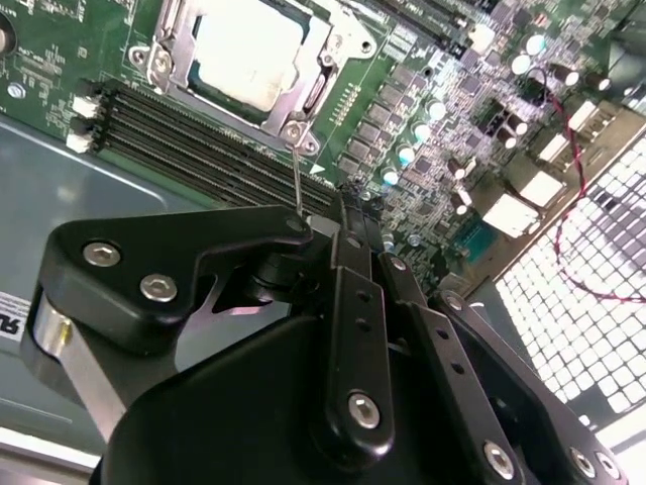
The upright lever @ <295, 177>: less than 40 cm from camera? Yes.
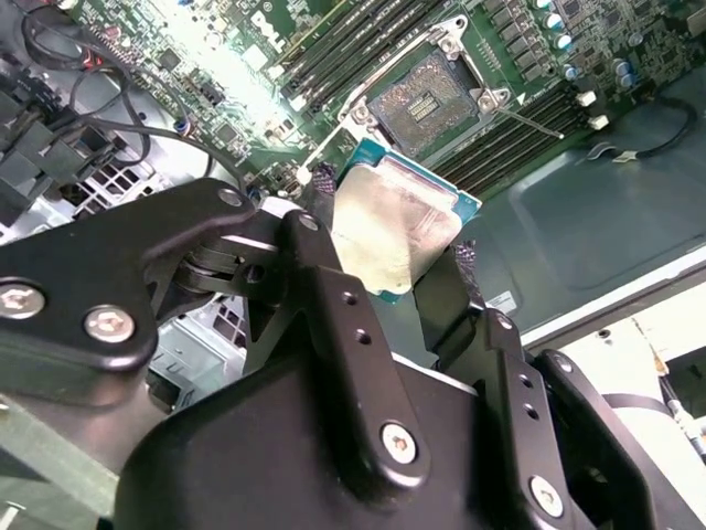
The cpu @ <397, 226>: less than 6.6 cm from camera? No.
